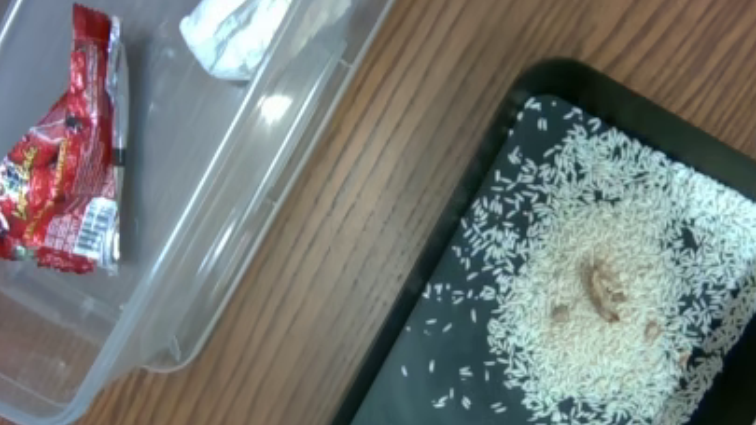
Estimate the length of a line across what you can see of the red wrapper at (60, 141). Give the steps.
True size: about 13.1 cm
Edges: (37, 263), (87, 9)
Size in the image = sqrt((87 - 37)^2 + (263 - 9)^2) = 259 px
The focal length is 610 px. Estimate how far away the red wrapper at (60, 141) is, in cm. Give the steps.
Depth = focal length * true size / size in the image = 610 * 13.1 / 259 = 30.9 cm
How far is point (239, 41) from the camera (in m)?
0.290
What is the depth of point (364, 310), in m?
0.344
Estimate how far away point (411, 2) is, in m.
0.320
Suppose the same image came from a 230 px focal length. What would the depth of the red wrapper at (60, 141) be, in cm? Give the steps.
Depth = focal length * true size / size in the image = 230 * 13.1 / 259 = 11.6 cm
